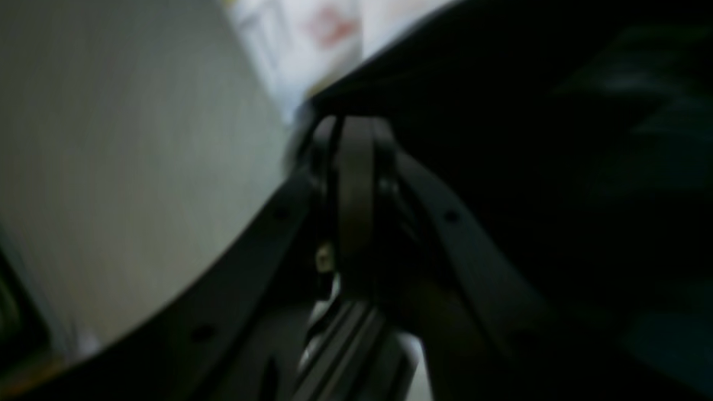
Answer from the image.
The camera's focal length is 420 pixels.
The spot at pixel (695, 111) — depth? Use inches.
about 5.8 inches

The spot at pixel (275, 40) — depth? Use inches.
about 7.5 inches

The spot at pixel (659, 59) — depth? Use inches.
about 5.8 inches

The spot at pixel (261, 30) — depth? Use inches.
about 7.5 inches

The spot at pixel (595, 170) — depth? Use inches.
about 6.4 inches

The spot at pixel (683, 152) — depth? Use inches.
about 6.0 inches

